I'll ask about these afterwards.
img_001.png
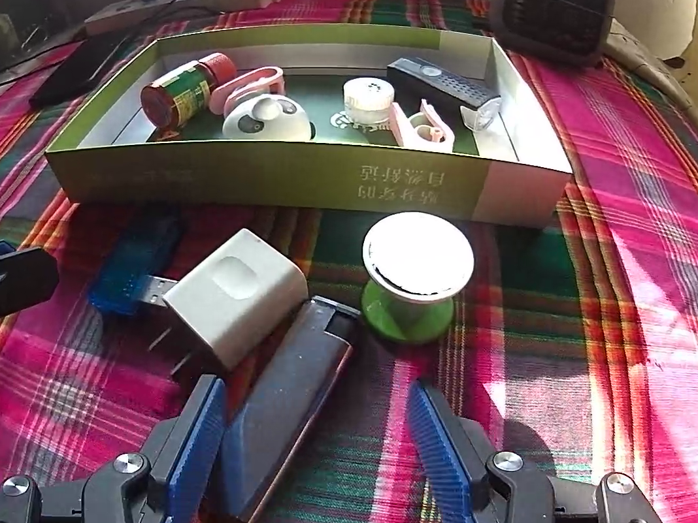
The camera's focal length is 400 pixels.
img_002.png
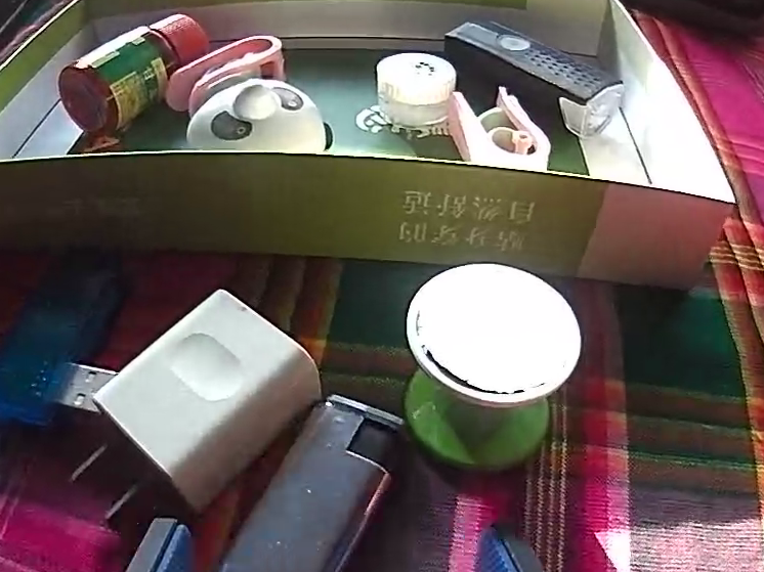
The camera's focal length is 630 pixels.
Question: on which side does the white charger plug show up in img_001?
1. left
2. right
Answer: 1

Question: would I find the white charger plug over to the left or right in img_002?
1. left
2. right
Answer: 1

